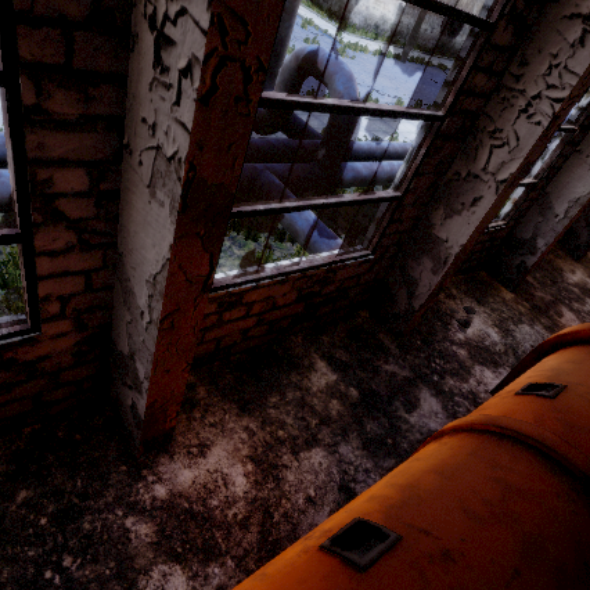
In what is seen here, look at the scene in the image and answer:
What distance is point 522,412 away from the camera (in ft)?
14.0

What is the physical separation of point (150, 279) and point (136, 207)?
53 cm

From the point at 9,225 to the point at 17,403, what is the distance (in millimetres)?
1948

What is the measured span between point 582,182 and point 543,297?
3014mm

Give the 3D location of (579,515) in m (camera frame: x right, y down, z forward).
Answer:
(2.15, 1.67, 3.19)

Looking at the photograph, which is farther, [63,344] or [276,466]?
[276,466]

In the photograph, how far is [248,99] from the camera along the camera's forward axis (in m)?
2.60

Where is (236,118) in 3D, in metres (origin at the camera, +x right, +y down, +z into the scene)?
(-0.34, -1.00, 2.63)

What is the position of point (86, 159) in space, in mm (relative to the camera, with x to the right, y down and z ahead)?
(-1414, -906, 3116)

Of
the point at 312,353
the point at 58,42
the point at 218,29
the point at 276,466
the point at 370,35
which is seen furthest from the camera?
the point at 370,35

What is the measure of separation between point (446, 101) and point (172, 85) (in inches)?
152

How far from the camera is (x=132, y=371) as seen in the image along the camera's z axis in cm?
416

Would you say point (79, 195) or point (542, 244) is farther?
point (542, 244)

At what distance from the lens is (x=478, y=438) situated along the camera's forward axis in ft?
12.8

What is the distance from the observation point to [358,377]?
6634mm

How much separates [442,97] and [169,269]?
4144 mm

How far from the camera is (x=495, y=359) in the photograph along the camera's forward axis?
8.07 m

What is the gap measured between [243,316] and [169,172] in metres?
3.01

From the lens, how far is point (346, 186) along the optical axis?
10.7 meters

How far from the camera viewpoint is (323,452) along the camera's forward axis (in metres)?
5.53

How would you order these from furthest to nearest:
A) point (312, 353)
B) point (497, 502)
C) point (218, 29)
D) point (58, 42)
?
1. point (312, 353)
2. point (497, 502)
3. point (58, 42)
4. point (218, 29)

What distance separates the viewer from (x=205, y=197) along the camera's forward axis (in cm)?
288
